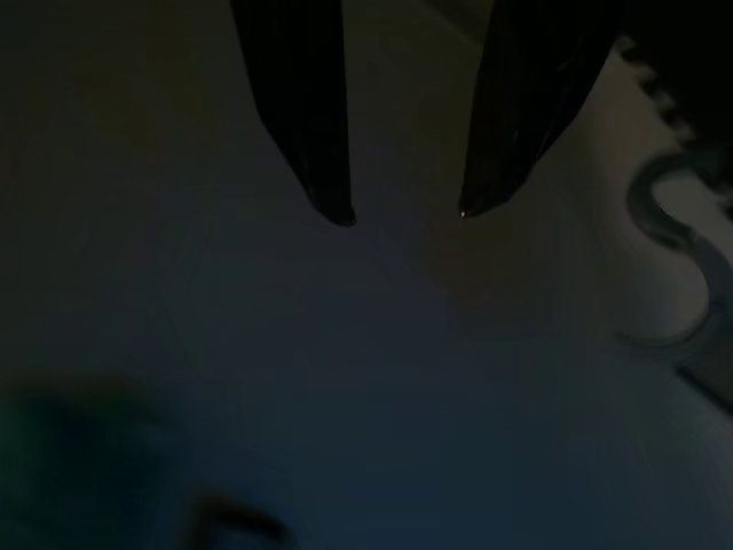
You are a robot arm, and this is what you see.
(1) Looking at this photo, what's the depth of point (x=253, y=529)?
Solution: Estimated at 25.0 cm.
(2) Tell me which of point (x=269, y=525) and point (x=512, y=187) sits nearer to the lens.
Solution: I'd say point (x=512, y=187).
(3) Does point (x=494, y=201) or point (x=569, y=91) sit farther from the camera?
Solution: Probably point (x=494, y=201).
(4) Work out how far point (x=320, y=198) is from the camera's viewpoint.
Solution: 9.6 cm, roughly.
